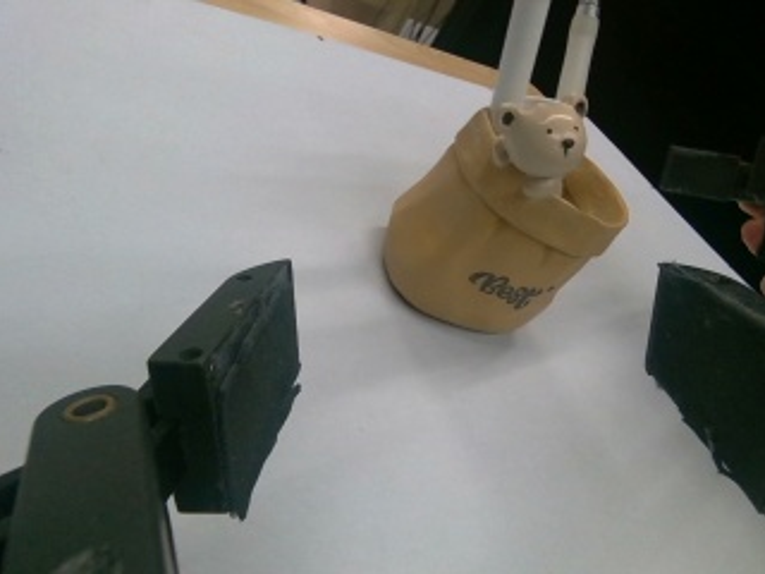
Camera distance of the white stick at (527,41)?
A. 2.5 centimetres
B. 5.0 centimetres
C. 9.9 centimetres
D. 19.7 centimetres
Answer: D.
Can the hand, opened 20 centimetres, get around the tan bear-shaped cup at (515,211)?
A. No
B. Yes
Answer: B.
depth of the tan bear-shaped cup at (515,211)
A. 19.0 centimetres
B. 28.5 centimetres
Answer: A.
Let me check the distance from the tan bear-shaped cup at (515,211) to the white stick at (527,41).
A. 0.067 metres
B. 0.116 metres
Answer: A.
